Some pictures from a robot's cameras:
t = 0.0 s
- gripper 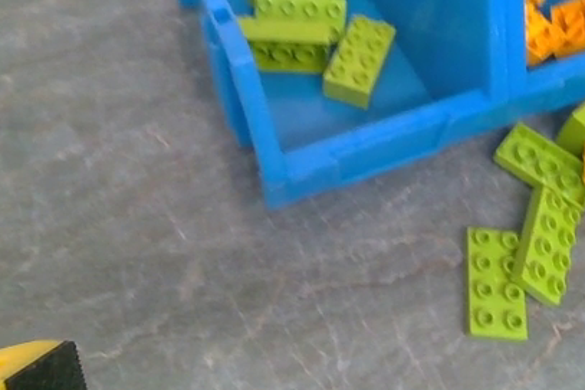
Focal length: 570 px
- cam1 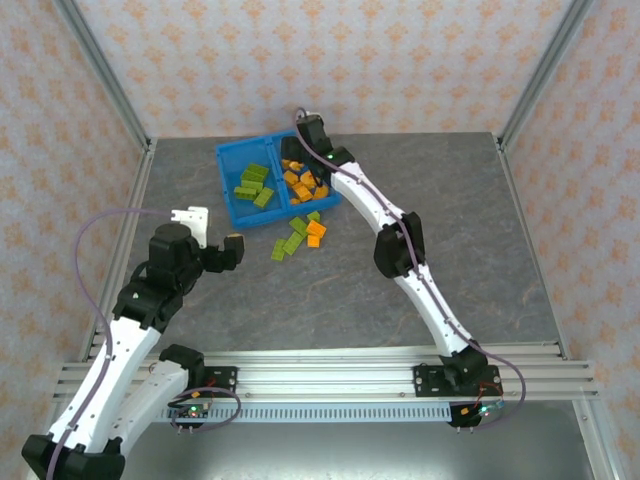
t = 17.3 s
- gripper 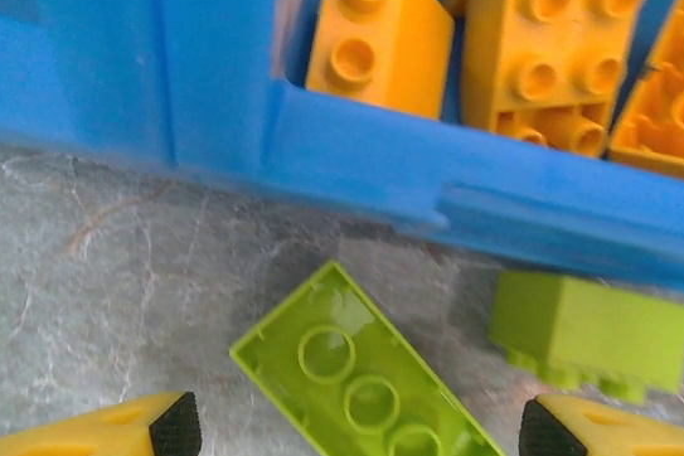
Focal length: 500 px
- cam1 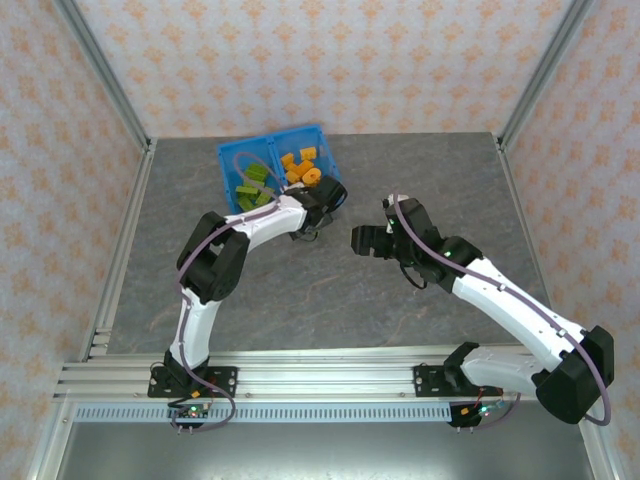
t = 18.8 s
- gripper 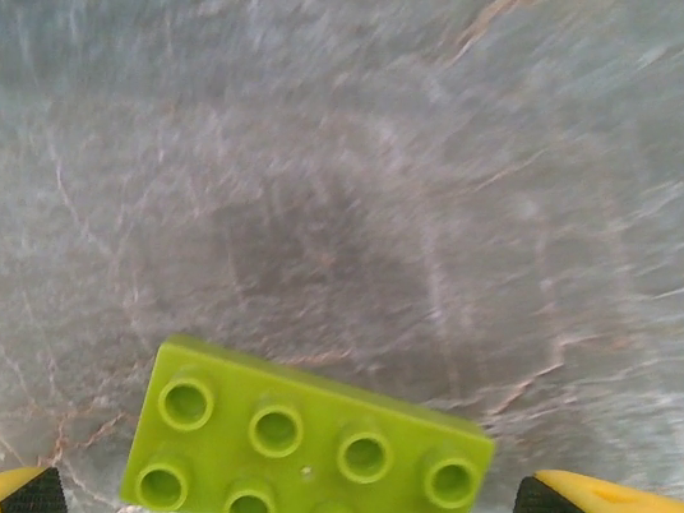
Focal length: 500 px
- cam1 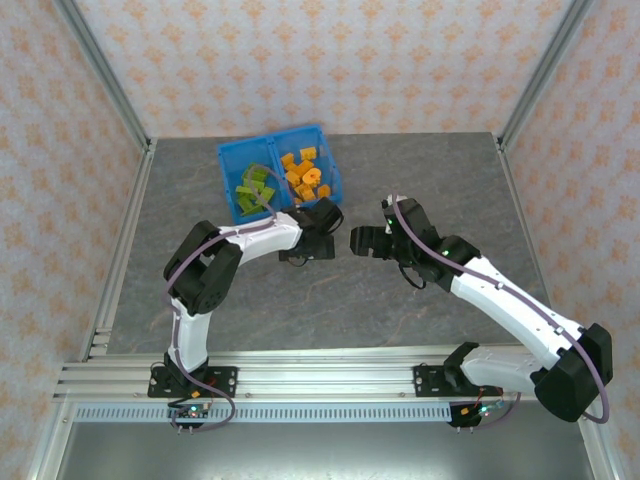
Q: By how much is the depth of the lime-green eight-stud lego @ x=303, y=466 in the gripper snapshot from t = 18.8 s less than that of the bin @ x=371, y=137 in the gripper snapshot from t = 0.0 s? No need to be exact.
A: 9 inches
